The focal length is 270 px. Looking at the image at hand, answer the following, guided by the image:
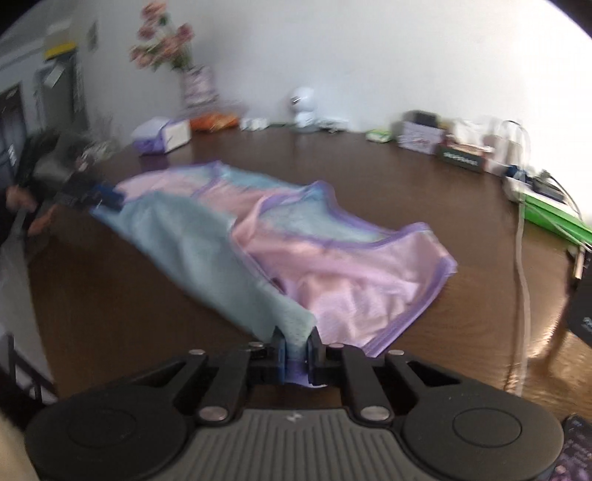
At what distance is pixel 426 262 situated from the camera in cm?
20.9

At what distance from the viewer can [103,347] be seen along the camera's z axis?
16.6cm

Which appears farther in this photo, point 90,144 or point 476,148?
point 90,144

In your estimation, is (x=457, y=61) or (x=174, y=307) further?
(x=457, y=61)

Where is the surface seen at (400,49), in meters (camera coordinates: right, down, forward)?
(0.259, -0.534, 0.472)

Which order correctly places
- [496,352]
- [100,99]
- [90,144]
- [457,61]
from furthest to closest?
[90,144] > [100,99] > [457,61] > [496,352]

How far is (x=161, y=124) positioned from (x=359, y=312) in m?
0.67

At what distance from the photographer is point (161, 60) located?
0.70 metres

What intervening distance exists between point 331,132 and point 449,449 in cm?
74.7

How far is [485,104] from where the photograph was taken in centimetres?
42.6

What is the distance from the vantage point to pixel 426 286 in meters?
0.20

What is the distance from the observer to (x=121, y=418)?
47mm

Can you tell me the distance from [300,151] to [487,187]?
371mm

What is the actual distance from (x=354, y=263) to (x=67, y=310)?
27.1cm

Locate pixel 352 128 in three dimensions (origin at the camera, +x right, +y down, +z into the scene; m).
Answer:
(0.163, -0.389, 0.685)

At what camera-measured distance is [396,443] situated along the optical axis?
46mm

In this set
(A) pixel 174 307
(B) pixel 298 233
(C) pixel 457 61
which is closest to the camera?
(A) pixel 174 307

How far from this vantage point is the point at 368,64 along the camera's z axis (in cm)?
54.6

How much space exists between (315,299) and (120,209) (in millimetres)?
321

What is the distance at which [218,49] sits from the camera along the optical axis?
29.58 inches

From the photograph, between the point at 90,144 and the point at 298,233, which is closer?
the point at 298,233

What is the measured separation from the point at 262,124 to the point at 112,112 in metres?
1.81

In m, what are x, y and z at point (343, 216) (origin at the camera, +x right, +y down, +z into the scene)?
(0.052, -0.054, 0.283)
